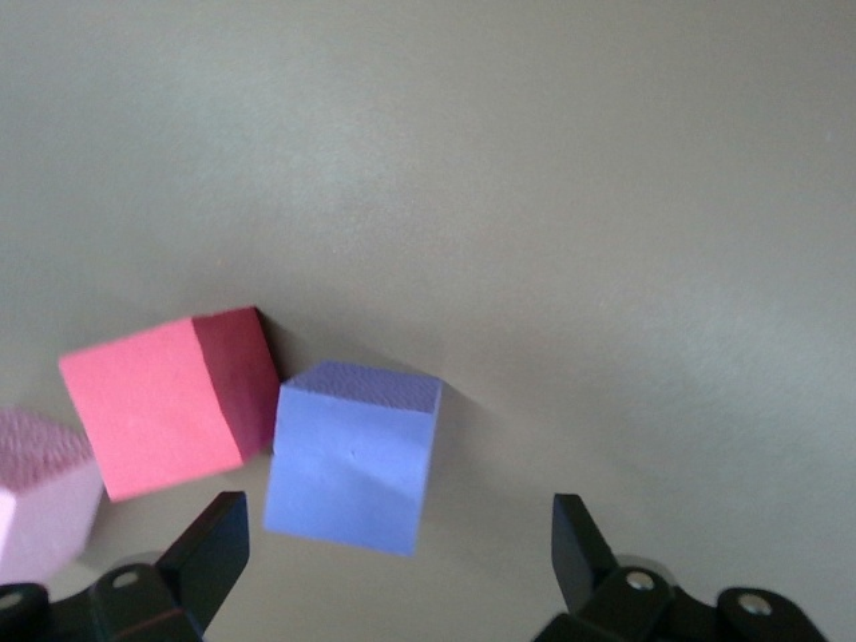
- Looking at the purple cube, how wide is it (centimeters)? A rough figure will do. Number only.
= 6
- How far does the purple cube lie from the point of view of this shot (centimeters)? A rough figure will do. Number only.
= 20
